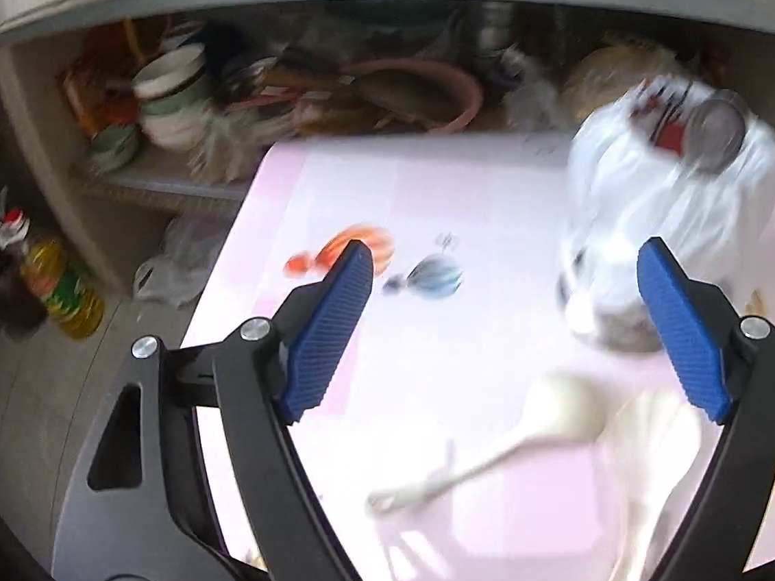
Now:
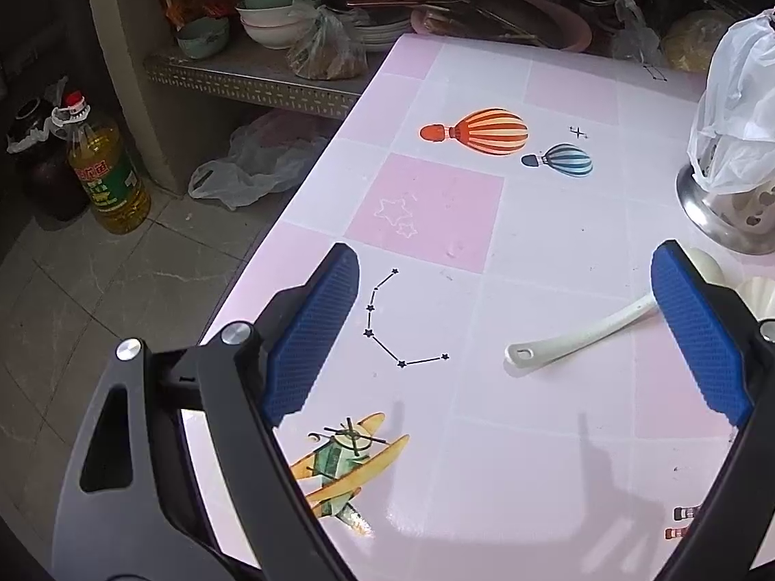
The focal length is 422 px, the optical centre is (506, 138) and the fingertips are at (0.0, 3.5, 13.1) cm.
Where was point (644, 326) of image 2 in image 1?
[514, 461]
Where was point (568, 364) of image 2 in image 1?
[432, 506]
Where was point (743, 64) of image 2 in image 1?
[595, 178]
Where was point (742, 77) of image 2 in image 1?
[595, 192]
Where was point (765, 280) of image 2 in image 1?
[656, 392]
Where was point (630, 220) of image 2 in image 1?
[501, 340]
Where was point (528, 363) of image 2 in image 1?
[390, 511]
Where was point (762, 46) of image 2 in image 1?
[614, 155]
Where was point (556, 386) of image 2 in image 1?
[420, 528]
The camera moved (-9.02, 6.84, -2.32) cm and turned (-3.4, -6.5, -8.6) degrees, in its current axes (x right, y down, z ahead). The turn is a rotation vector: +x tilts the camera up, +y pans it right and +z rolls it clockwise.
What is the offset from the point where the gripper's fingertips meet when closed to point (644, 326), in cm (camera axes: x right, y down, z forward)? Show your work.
Same point in image 1: (514, 461)
Lens distortion: too large to triangulate
Depth ≈ 24.2 cm
Right of the camera ≈ 8.9 cm
Down from the camera ≈ 12.1 cm
From the fingertips = (right, down, depth) - fingertips = (8.9, 12.1, 24.2) - (0.0, 3.5, 13.1) = (8.9, 8.6, 11.1) cm
If I closed now, would that point be between the fingertips? no
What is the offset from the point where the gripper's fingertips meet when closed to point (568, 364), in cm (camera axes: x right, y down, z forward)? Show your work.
Same point in image 1: (432, 506)
Lens distortion: too large to triangulate
Depth ≈ 21.6 cm
Right of the camera ≈ 3.6 cm
Down from the camera ≈ 13.0 cm
From the fingertips = (right, down, depth) - fingertips = (3.6, 13.0, 21.6) - (0.0, 3.5, 13.1) = (3.6, 9.5, 8.5) cm
If I closed now, would that point be between the fingertips? no
